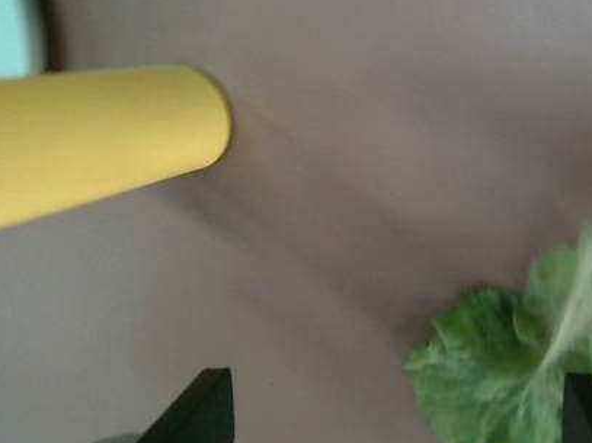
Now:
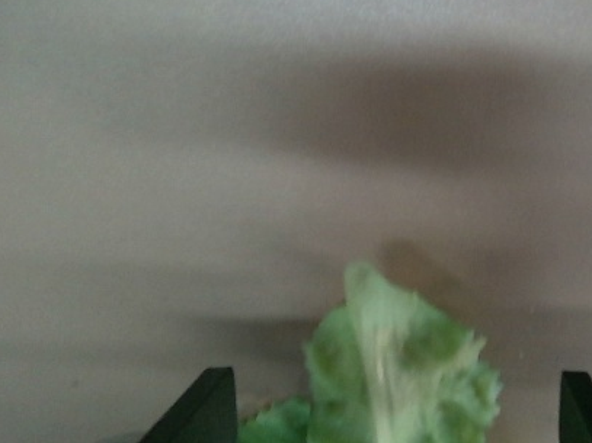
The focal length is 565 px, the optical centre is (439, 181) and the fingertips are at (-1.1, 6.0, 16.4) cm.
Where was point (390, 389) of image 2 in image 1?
[581, 300]
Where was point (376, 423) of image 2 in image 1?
[562, 319]
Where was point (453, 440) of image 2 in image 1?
out of view
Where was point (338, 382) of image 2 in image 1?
[547, 287]
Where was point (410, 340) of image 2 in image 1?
out of view
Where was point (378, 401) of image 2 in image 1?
[571, 305]
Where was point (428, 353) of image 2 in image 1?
out of view
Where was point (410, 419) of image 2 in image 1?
[582, 324]
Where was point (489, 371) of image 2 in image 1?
out of view
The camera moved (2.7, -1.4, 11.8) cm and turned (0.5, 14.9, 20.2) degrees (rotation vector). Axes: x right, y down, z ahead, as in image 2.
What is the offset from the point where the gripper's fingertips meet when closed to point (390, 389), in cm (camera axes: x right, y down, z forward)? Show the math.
Match in image 1: (581, 300)
Lens distortion: small
With the camera's turn undone = (581, 300) rotated by (-0.5, -14.9, -20.2) degrees = (466, 271)
Disparity in y = 271 − 389 = -118 px
Pixels from centre = 271 − 181 = 90 px
Depth = (focal length × move down − pixels from centre × move ahead) / disparity = (565 × (-1.4) − 90 × 11.8) / (-118) = (-791 − 1062) / (-118) = -1853 / (-118) = 15.7 cm
Right of the camera = (x − centre x) × depth / focal length = (390 − 439) × 15.7 / 565 = -1.4 cm
Down from the camera = (y − centre y) × depth / focal length = (389 − 181) × 15.7 / 565 = 5.8 cm
Offset = (right, down, depth) − fingertips = (-1.4, 5.8, 15.7) − (-1.1, 6.0, 16.4) = (-0.3, -0.2, -0.7) cm
Between the fingers? yes
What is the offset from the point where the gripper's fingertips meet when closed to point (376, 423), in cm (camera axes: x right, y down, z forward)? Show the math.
Match in image 1: (562, 319)
Lens distortion: small
With the camera's turn undone = (562, 319) rotated by (-0.5, -14.9, -20.2) degrees = (456, 295)
Disparity in y = 295 − 423 = -128 px
Pixels from centre = 295 − 181 = 114 px
Depth = (focal length × move down − pixels from centre × move ahead) / disparity = (565 × (-1.4) − 114 × 11.8) / (-128) = (-791 − 1345.2) / (-128) = -2136.2 / (-128) = 16.7 cm
Right of the camera = (x − centre x) × depth / focal length = (376 − 439) × 16.7 / 565 = -1.9 cm
Down from the camera = (y − centre y) × depth / focal length = (423 − 181) × 16.7 / 565 = 7.2 cm
Offset = (right, down, depth) − fingertips = (-1.9, 7.2, 16.7) − (-1.1, 6.0, 16.4) = (-0.8, 1.2, 0.3) cm
Between the fingers? maybe
